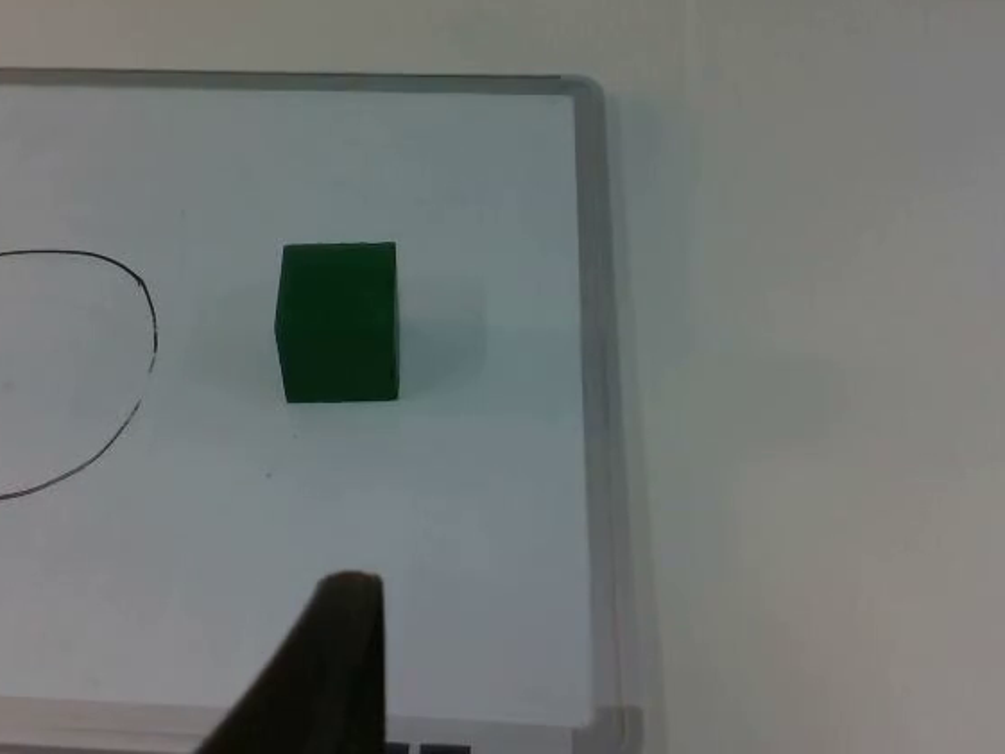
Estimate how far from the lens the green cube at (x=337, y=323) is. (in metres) approx. 0.435 m
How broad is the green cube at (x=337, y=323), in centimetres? approx. 4.8 cm
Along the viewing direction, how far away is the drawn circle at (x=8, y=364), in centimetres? approx. 49.4 cm
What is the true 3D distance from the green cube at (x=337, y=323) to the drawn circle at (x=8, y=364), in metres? approx. 0.165 m
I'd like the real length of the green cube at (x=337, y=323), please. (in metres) approx. 0.067 m
